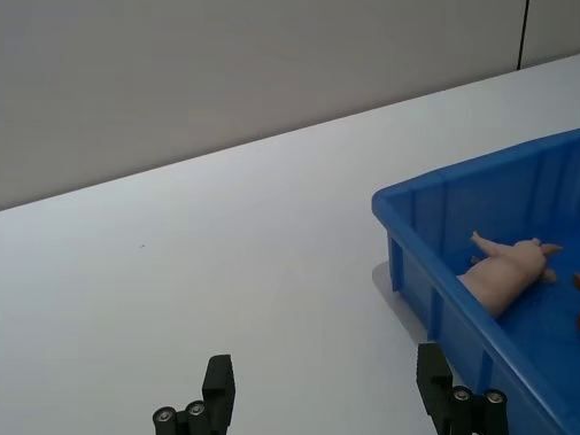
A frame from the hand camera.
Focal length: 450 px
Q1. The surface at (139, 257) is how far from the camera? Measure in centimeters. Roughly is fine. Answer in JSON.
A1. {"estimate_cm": 37}

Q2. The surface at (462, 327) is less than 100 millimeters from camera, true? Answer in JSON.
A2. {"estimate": false}

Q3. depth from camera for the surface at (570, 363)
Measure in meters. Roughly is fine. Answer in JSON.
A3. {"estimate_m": 0.24}

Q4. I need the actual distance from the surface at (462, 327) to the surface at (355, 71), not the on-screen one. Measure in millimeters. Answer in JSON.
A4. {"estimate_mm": 369}

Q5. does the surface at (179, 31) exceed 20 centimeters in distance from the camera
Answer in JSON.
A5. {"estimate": true}

